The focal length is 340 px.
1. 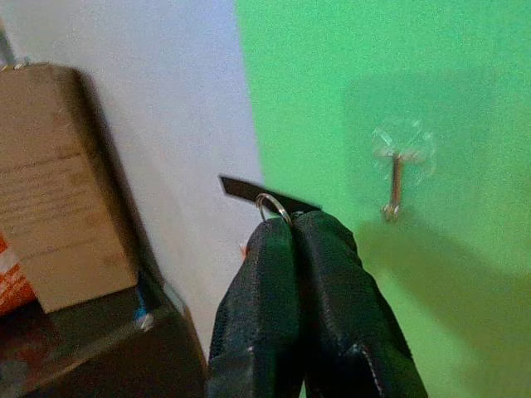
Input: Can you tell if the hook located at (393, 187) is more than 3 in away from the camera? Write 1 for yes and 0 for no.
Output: 1
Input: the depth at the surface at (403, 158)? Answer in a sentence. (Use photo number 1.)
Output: The surface at (403, 158) is at a depth of 4.6 in.
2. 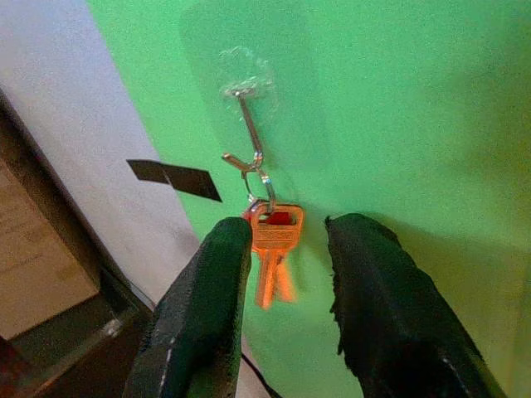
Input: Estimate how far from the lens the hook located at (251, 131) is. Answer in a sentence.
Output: The range from the camera to the hook located at (251, 131) is 4.4 in.
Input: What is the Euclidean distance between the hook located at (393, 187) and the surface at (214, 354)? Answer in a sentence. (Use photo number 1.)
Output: The segment joining the hook located at (393, 187) and the surface at (214, 354) has a length of 3.5 in.
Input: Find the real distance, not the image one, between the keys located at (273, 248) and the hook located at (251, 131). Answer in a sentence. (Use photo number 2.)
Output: The hook located at (251, 131) lies at a distance from the keys located at (273, 248) of about 1.8 in.
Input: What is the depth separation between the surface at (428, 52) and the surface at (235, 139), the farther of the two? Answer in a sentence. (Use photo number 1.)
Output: How much farther the surface at (235, 139) is than the surface at (428, 52) from the camera: 4.6 in.
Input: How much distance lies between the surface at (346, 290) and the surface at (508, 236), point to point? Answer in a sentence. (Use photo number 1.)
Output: distance from the surface at (346, 290) to the surface at (508, 236) is roughly 2.5 in
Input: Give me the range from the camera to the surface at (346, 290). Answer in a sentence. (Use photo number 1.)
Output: The distance from the camera to the surface at (346, 290) comes out to 2.5 in.
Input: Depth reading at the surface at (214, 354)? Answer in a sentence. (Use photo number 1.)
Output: The estimated depth of the surface at (214, 354) from the camera is 2.4 in.
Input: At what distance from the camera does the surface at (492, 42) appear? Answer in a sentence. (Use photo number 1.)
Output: The surface at (492, 42) has a depth from the camera of 3.3 in.
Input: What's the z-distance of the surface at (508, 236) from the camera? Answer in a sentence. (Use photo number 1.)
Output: The camera sees the surface at (508, 236) at a depth of 3.8 in.
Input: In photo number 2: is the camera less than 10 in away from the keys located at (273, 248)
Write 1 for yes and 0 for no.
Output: 1
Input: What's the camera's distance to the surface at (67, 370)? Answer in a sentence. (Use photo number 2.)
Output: The camera is separated from the surface at (67, 370) by 19.4 in.
